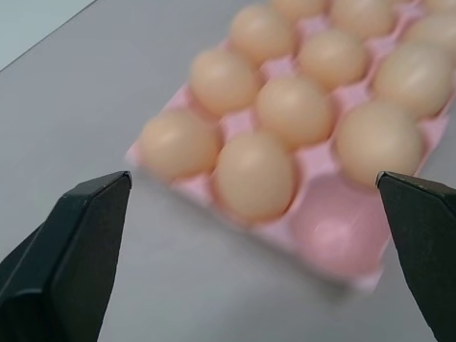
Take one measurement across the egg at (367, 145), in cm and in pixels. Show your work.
Actual span: about 3.6 cm
Endpoints: (338, 155), (416, 129)
Span in the image = sqrt((416 - 338)^2 + (155 - 129)^2) = 82 px
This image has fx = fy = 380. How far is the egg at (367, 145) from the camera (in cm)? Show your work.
Depth = focal length * actual span / span in the image = 380 * 3.6 / 82 = 16.7 cm
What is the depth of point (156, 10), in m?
0.32
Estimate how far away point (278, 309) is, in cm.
17.4
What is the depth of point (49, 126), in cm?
25.3
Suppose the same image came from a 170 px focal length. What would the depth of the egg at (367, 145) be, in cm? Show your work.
Depth = focal length * actual span / span in the image = 170 * 3.6 / 82 = 7.5 cm
